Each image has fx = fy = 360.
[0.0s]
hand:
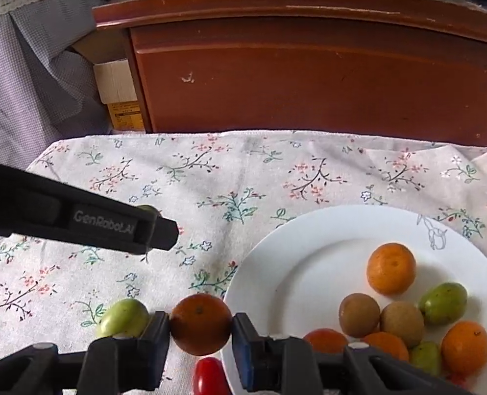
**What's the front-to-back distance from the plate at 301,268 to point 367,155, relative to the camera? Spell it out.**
Eleven centimetres.

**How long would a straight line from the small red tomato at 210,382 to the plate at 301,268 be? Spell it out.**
Ten centimetres.

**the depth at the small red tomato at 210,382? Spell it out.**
Eighteen centimetres.

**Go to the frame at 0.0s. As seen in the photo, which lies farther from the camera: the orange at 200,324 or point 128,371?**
The orange at 200,324.

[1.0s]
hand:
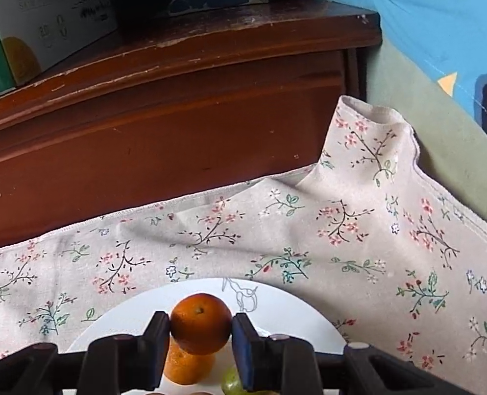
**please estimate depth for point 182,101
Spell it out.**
Thirty-one centimetres.

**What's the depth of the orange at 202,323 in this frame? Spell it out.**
Thirteen centimetres.

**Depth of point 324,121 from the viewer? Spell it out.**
Thirty-four centimetres.

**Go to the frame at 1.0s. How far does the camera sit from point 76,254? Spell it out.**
Thirty-two centimetres.

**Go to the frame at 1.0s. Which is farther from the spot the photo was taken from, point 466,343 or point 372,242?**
Point 372,242.

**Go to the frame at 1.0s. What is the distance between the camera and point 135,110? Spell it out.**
Thirty centimetres.

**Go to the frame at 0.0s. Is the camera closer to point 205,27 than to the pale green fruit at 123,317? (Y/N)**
N.

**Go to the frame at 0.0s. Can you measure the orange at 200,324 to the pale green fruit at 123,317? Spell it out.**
Ten centimetres.

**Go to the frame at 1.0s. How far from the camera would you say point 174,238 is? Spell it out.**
Thirty-two centimetres.

